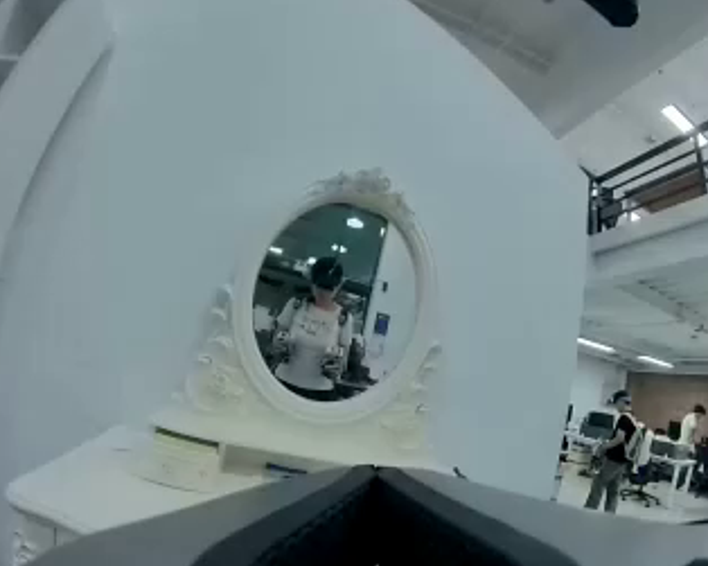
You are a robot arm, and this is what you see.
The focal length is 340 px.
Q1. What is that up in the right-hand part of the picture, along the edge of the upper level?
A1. It's a dark railing.

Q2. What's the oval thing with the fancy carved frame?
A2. A mirror

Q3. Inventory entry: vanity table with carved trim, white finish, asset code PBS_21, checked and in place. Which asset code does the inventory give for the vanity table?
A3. The asset code listed for the vanity table is PBS_21.

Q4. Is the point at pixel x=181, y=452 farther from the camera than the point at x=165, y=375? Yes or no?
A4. No.

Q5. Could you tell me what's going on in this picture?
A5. A white vanity with an ornate oval mirror stands against a pale wall, with a person reflected in the glass and an office-like space with people and desks off to the right.

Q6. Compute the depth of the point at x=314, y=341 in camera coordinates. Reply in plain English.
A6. About 36.0 inches.

